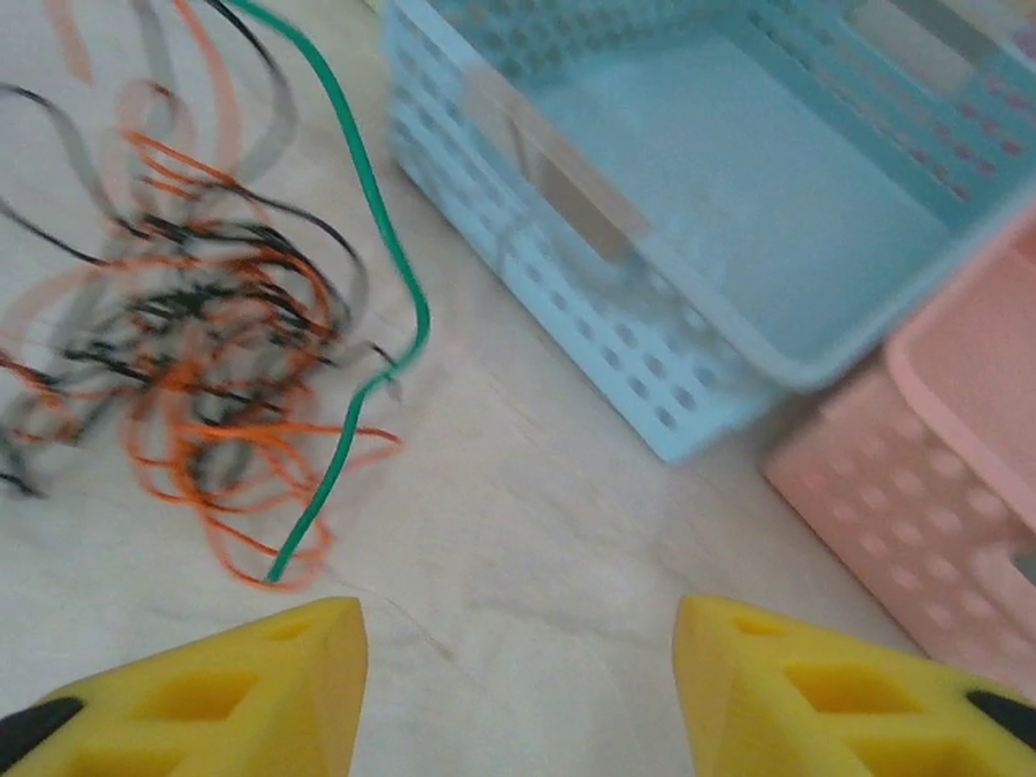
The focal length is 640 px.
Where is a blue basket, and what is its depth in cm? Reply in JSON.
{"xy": [696, 211], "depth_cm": 32.2}
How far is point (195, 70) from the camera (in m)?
0.289
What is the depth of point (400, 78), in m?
0.247
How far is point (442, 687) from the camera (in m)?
0.187
